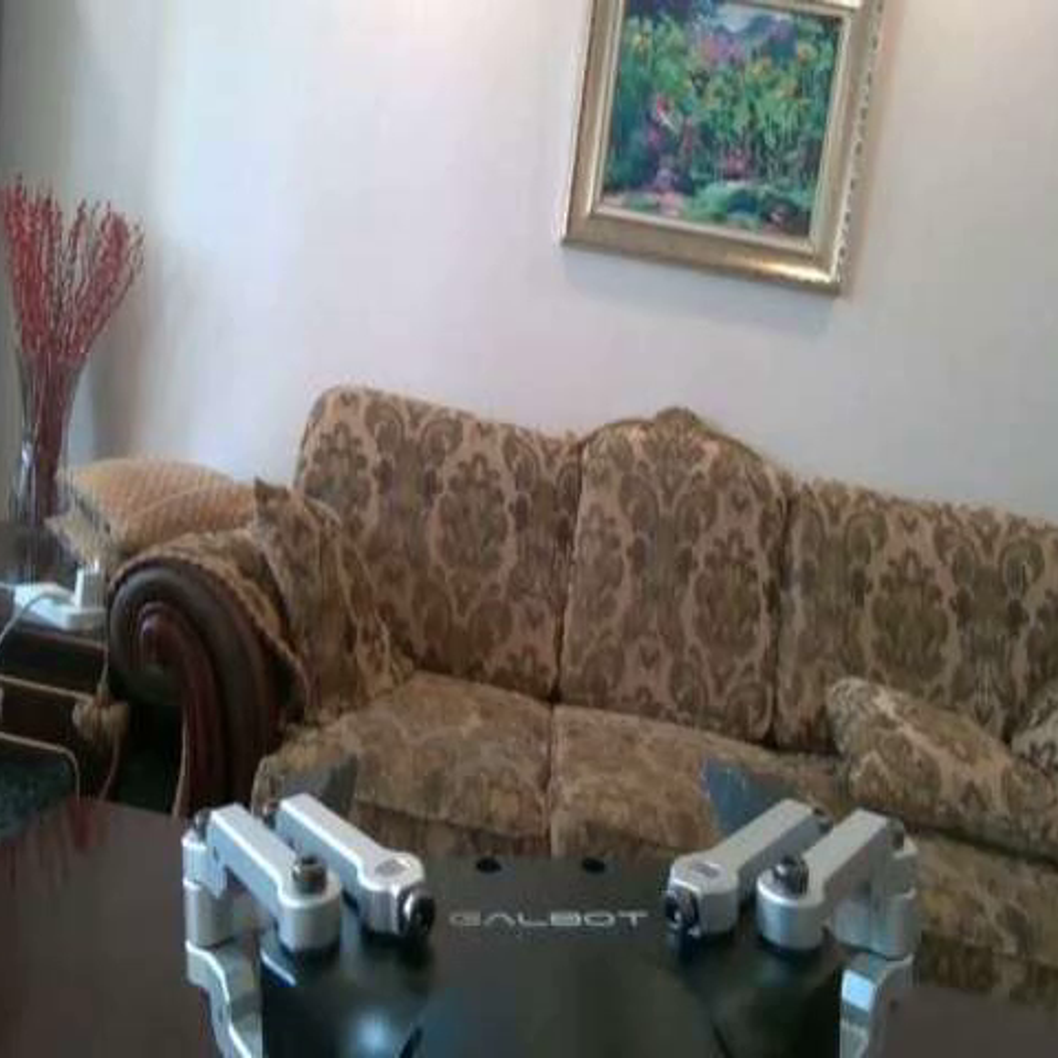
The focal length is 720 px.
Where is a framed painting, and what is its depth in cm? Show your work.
Location: (724, 115)
Opposite edges: (580, 111), (862, 147)
Size in the image = √((862 − 580)² + (147 − 111)²) = 284 px
True size ≈ 76.9 cm
Distance = focal length × true size ÷ size in the image = 720 × 76.9 ÷ 284 = 195.0 cm
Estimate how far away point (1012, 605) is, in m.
1.69
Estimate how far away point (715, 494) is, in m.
1.78
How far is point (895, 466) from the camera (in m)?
2.01
